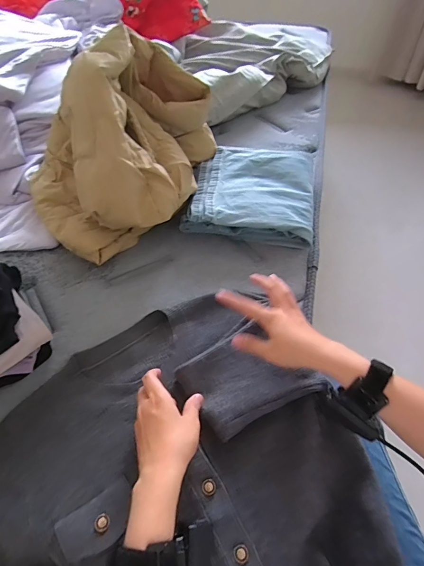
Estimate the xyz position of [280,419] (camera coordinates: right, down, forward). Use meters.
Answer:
(0.087, 0.173, 0.445)

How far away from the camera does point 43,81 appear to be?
2.674ft

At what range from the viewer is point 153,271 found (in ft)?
2.105

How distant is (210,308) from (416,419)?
317 mm

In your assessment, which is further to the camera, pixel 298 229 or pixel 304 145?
pixel 304 145

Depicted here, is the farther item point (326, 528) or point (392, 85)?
point (392, 85)

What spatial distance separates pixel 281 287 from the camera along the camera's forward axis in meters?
0.486

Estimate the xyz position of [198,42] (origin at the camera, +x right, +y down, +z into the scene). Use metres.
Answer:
(-0.044, -0.803, 1.180)

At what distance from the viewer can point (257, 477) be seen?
410mm

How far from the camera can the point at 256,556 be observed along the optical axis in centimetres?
36.4

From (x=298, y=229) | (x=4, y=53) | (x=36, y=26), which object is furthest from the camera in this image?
(x=36, y=26)

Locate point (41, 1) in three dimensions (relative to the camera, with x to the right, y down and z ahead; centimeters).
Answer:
(-53.0, -87.7, 109.9)

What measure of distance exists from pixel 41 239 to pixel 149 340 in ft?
1.068

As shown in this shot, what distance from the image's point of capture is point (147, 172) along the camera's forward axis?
559 mm

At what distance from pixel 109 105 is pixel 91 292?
295 mm

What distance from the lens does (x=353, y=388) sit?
1.220 feet

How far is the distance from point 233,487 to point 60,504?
196 millimetres

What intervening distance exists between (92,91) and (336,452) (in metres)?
0.596

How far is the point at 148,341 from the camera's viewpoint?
1.735 ft

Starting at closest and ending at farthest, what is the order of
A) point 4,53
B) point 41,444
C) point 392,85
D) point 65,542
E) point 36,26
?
point 65,542
point 41,444
point 4,53
point 36,26
point 392,85

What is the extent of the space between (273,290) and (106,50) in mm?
427

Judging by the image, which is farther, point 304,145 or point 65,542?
point 304,145

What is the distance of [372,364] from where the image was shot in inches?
14.97
